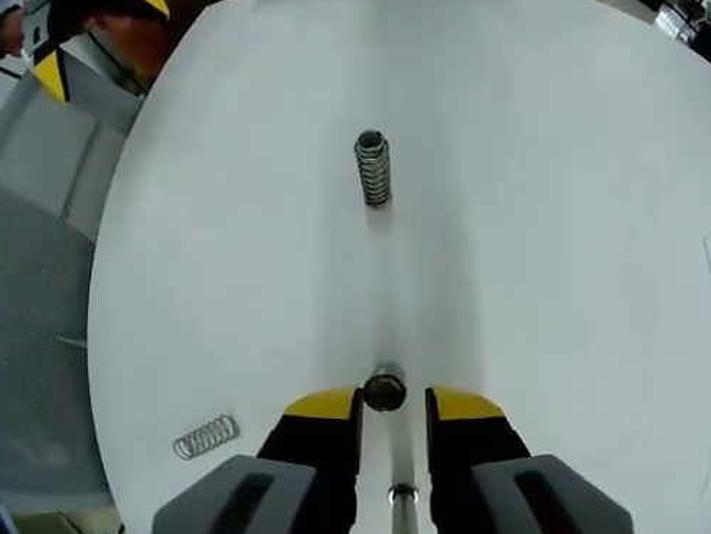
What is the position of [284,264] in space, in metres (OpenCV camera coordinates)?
(-0.042, -0.001, 0.179)

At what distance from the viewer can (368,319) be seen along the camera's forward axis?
0.165 meters

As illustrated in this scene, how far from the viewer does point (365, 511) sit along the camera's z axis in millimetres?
137

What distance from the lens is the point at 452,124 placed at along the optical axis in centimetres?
19.1

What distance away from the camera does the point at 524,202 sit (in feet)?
0.558

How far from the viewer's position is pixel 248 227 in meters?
0.189

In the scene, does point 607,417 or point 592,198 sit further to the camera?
point 592,198

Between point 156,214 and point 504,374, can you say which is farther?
point 156,214

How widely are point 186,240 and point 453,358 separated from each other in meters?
0.189

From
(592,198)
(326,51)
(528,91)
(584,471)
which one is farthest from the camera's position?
(326,51)

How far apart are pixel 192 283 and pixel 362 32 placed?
265 millimetres

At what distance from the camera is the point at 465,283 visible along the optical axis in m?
0.163

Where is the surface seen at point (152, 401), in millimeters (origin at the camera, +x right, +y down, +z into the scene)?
(-148, 96, 168)

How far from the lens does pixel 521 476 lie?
4.9 cm

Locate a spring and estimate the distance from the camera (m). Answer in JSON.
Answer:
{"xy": [374, 171], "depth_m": 0.142}

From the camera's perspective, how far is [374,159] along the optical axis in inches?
5.16

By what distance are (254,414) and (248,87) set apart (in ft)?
0.840

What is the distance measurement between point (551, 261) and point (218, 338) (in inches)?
8.27
